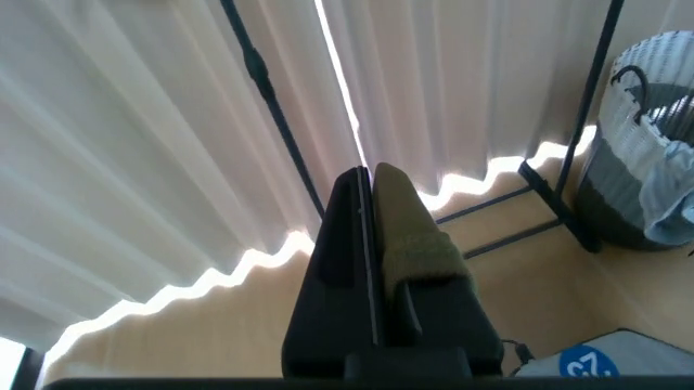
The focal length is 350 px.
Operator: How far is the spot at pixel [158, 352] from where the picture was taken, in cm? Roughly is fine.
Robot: around 126 centimeters
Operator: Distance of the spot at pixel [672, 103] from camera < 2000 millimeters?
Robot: yes
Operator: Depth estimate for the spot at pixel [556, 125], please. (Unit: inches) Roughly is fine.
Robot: around 49 inches
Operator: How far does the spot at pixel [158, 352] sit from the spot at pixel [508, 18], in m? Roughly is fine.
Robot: around 1.52 meters
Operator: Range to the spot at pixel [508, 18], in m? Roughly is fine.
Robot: around 0.93 meters
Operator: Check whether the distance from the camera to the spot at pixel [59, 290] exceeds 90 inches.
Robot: no
